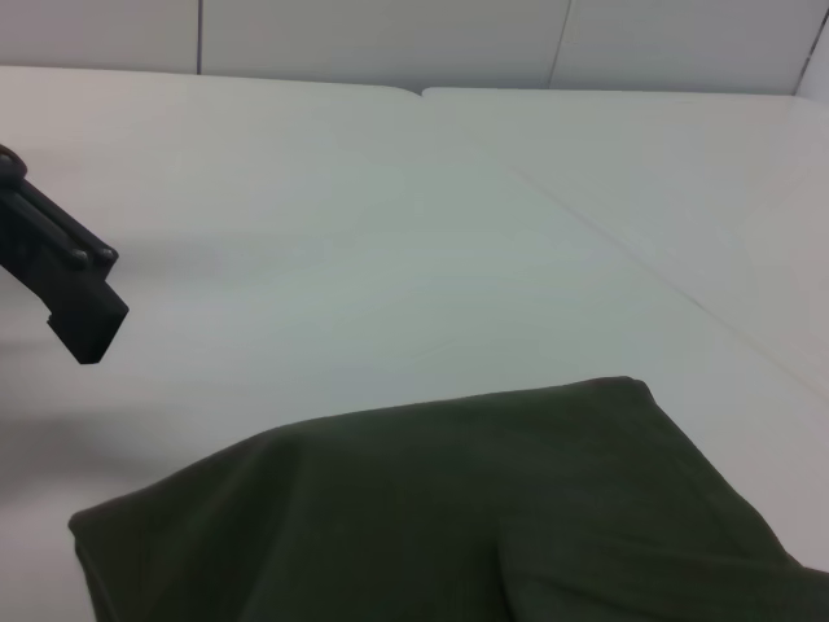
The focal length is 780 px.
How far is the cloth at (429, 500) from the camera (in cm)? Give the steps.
True size ≈ 21.6 cm
Edge pixels: (113, 500), (744, 500)
Apparent size = 744 - 113 = 631 px
Distance = focal length × true size / apparent size = 780 × 21.6 / 631 = 26.7 cm
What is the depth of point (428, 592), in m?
0.22
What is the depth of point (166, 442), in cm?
30.6
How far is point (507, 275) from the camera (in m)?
0.48
